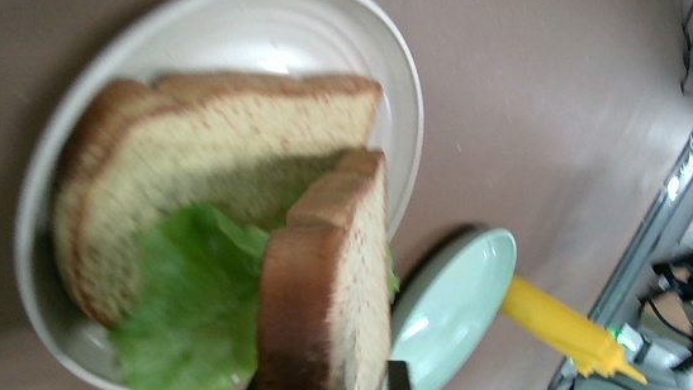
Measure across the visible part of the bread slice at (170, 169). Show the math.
Real size ≈ 13.1 cm
Edge pixels: (54, 238), (329, 76)
Size in pixels = √((329 − 54)² + (238 − 76)²) = 319 px
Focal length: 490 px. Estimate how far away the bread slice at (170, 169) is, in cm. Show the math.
Depth = focal length × real size ÷ size in pixels = 490 × 13.1 ÷ 319 = 20.1 cm
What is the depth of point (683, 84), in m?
0.905
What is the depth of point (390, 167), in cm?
30.1
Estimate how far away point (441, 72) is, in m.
0.322
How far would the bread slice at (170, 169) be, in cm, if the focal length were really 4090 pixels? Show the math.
Depth = focal length × real size ÷ size in pixels = 4090 × 13.1 ÷ 319 = 168.0 cm
